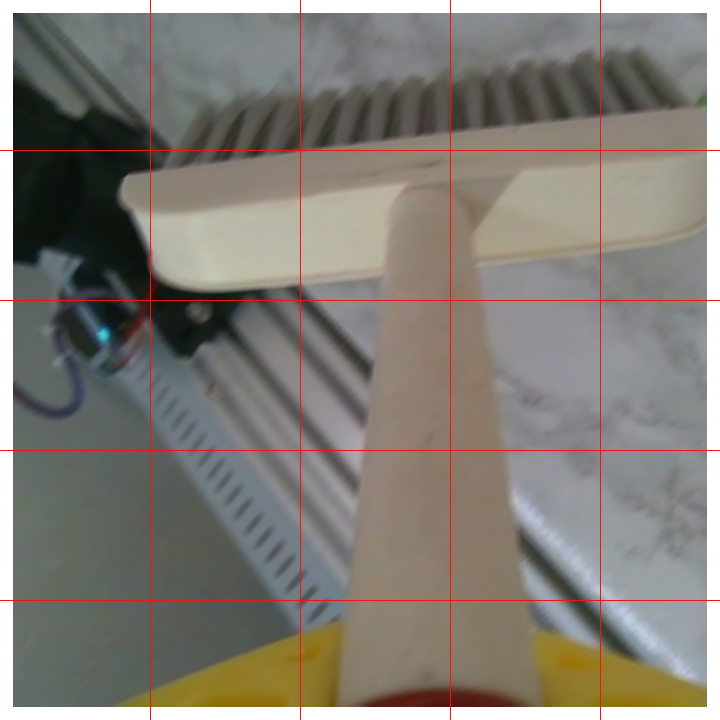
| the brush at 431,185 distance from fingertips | 10 centimetres |
